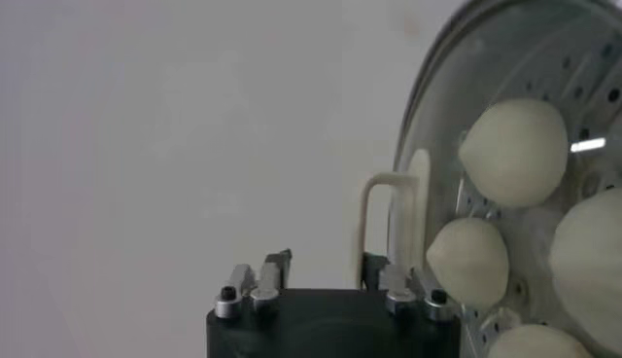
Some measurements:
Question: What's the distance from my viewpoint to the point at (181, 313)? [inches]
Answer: Estimated at 19.7 inches.

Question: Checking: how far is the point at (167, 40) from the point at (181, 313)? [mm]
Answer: The distance is about 461 millimetres.

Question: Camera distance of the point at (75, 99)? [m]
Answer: The camera is 0.548 metres from the point at (75, 99).

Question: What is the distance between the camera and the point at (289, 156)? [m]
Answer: The depth is 0.532 metres.

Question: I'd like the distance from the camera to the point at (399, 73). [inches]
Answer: The point at (399, 73) sits about 20.8 inches away.

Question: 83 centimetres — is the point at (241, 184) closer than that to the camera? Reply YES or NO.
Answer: YES

